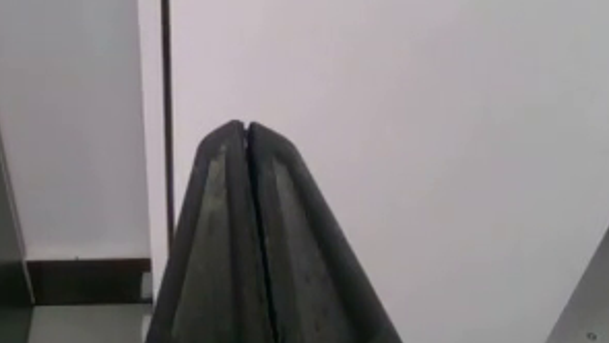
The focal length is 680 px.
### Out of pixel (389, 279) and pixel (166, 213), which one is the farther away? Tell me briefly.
Comparing pixel (166, 213) and pixel (389, 279), the more distant object is pixel (389, 279).

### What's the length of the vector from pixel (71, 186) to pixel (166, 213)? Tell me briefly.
In the real scene, pixel (71, 186) and pixel (166, 213) are separated by 16.1 inches, point to point.

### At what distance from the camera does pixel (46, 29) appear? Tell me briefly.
The camera is separated from pixel (46, 29) by 24.9 inches.

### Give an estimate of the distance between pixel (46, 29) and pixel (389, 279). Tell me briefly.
Pixel (389, 279) lies at a distance from pixel (46, 29) of about 16.0 inches.

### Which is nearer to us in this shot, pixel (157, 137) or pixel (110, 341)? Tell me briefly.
Looking at pixel (157, 137) and pixel (110, 341), the camera sits closer to pixel (157, 137).

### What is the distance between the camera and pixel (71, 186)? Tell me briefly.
Looking through the camera, pixel (71, 186) is about 29.8 inches away.

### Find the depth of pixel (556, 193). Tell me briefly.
Relative to the camera, pixel (556, 193) sits at a depth of 17.1 inches.

